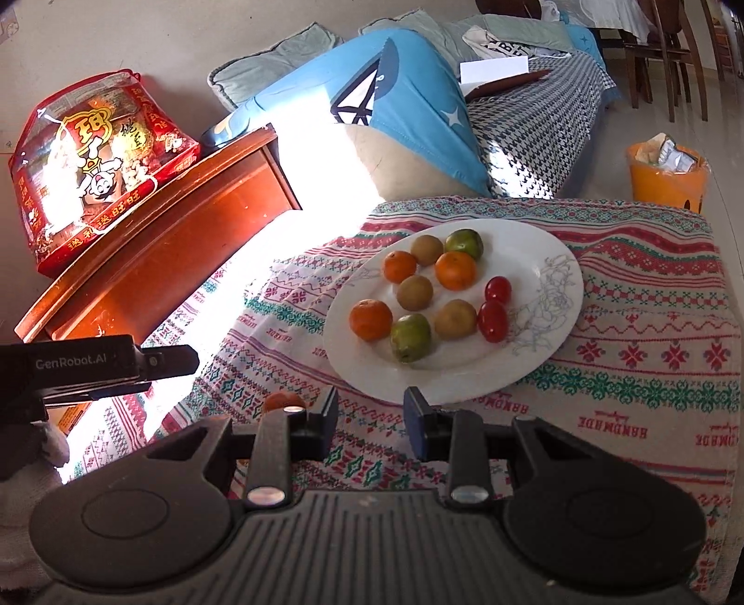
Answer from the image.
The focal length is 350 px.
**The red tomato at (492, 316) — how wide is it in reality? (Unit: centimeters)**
2.0 cm.

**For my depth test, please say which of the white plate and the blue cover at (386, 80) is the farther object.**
The blue cover.

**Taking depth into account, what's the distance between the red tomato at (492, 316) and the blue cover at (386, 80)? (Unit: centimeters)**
28.9 cm.

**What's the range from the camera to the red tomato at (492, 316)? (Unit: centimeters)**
20.9 cm.

